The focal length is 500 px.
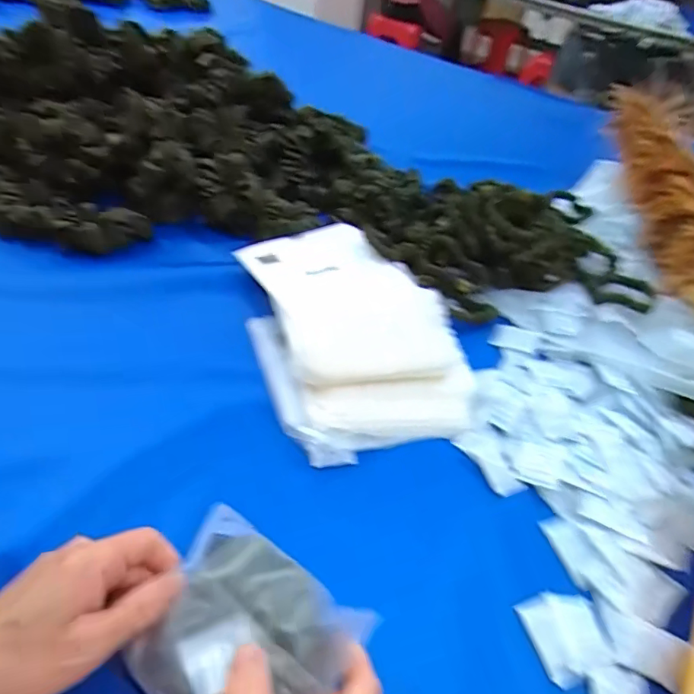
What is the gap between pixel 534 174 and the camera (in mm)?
1031

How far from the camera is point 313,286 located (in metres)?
0.53

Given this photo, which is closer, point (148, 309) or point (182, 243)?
point (148, 309)

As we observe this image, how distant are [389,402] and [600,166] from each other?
2.659 feet

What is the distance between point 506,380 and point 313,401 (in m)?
0.19

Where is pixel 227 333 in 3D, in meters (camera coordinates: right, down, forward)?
(-0.116, -0.013, 0.487)

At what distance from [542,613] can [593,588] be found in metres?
0.05

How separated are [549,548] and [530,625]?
2.49 inches

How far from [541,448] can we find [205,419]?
286 mm

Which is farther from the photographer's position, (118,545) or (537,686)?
(537,686)

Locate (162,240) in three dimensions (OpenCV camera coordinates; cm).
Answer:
(-22.4, -12.9, 60.5)

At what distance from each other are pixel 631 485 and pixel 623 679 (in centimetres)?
14.7

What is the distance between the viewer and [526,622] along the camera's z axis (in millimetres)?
329

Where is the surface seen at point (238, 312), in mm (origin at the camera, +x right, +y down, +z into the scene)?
(-111, -36, 511)

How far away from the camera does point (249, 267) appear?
54.5 centimetres

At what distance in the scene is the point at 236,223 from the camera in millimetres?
615

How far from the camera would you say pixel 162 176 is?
589 mm

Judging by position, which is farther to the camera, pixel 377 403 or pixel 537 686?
pixel 377 403

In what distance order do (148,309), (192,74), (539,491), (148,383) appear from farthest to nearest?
(192,74)
(148,309)
(148,383)
(539,491)

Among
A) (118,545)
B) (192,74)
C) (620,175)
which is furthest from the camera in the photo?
(620,175)

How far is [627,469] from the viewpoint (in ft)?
1.37

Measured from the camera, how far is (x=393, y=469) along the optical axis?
40.2 centimetres

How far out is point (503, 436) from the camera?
17.30 inches
